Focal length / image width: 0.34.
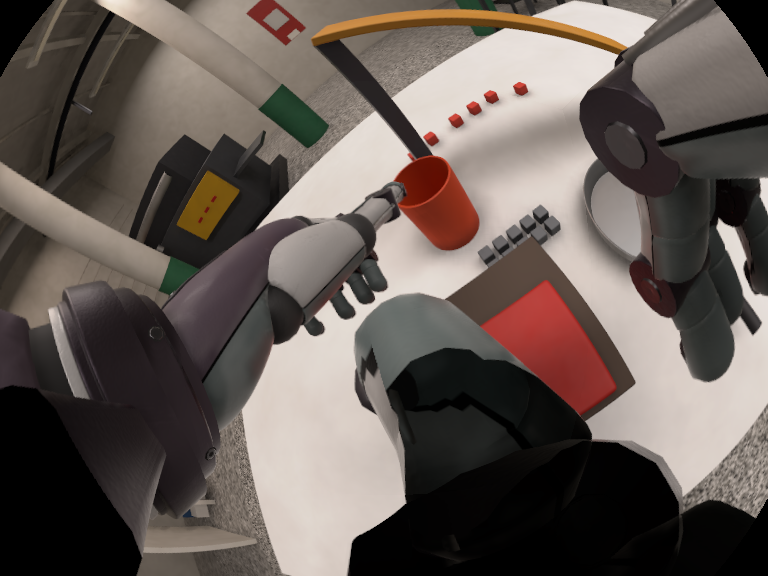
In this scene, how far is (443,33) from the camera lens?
2844 millimetres

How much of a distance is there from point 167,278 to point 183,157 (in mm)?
1596

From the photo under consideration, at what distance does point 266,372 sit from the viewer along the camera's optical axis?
634 mm

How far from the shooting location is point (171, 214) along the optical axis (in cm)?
257.9

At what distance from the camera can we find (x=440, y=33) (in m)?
2.90

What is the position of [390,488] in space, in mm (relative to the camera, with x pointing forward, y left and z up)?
(341, -10, -324)

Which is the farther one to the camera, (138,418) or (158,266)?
(158,266)

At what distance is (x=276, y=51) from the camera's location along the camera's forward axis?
4.24 meters

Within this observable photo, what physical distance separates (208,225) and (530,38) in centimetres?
353.5

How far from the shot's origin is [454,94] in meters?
0.60

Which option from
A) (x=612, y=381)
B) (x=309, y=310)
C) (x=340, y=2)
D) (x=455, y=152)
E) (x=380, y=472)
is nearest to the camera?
(x=309, y=310)

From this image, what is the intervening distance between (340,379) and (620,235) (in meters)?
0.54

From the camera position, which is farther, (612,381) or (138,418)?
(612,381)

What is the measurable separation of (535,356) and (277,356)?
60.9cm

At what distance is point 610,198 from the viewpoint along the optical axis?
0.29 meters

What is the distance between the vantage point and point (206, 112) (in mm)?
4715

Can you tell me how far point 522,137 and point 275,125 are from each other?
296.70 inches

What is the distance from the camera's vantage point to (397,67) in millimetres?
3050

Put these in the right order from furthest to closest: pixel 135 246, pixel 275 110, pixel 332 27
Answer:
pixel 275 110 > pixel 135 246 > pixel 332 27

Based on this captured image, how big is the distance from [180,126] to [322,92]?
404.1 cm

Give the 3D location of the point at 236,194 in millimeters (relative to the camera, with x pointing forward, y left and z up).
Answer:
(2634, 1733, 1099)

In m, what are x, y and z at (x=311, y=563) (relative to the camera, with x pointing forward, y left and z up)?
(0.339, 0.161, -0.612)

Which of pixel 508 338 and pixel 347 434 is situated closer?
pixel 508 338
